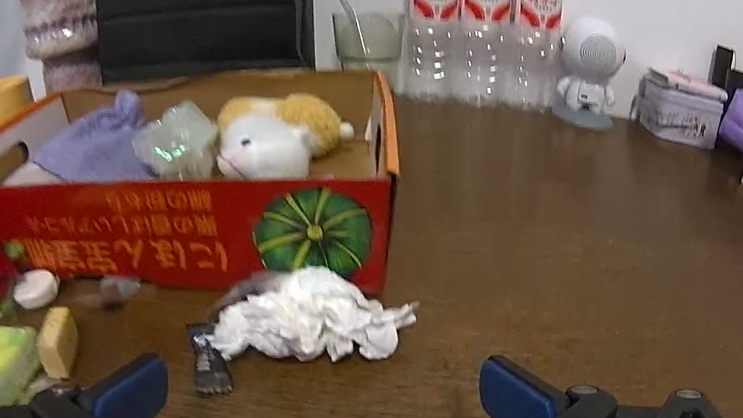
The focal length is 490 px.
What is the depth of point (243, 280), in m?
0.254
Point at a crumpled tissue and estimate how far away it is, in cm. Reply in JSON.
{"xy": [318, 316], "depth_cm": 21.0}
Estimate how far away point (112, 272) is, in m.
0.265
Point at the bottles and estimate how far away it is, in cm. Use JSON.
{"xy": [484, 16], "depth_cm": 49.2}
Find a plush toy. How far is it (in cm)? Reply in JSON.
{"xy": [272, 140], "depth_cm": 32.0}
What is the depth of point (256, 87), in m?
0.421
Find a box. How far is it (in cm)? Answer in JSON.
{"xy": [168, 231], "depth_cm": 24.4}
